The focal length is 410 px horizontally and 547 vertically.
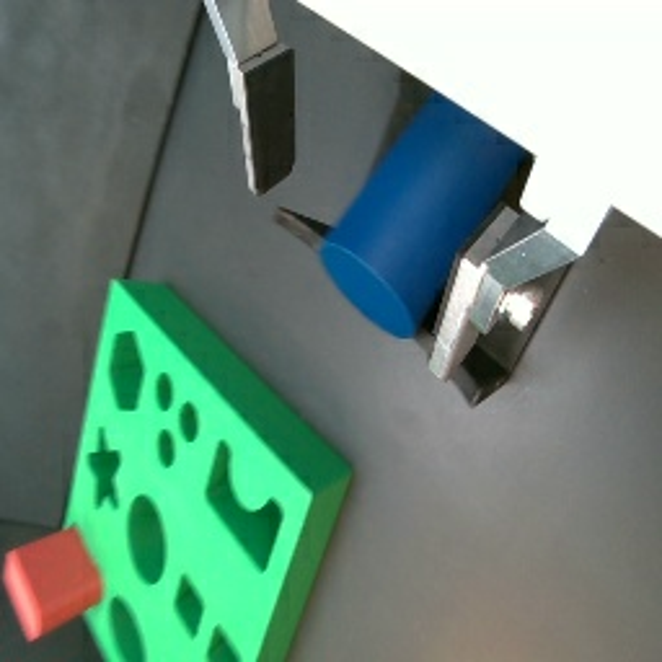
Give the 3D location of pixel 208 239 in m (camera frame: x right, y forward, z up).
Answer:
(-0.099, 0.348, 0.061)

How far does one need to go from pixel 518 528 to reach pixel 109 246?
389 mm

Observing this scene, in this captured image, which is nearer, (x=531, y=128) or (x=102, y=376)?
(x=531, y=128)

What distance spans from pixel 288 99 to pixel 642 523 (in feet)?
0.70

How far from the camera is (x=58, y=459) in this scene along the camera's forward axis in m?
0.46

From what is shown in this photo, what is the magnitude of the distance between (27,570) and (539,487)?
389 mm

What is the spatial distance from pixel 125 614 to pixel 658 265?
43.2 cm

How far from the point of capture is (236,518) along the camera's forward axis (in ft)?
0.91

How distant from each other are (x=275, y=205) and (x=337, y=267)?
5.54 inches

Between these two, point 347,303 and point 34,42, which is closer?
point 347,303

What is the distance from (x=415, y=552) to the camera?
0.25 metres

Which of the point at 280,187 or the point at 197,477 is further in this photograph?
the point at 280,187

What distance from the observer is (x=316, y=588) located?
29.0cm

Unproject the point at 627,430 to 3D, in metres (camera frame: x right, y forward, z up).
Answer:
(0.144, 0.190, -0.034)

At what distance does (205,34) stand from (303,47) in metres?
0.11

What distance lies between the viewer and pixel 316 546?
0.27 m

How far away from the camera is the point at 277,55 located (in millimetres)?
140

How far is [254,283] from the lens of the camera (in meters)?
0.32

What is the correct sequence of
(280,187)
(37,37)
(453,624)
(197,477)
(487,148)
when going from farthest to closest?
(37,37), (280,187), (197,477), (453,624), (487,148)

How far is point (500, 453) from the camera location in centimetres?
22.1

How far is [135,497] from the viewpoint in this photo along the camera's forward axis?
0.33 metres

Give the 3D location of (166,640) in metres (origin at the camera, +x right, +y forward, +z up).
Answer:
(-0.119, 0.305, -0.174)

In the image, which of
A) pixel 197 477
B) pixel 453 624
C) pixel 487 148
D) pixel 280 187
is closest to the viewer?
pixel 487 148
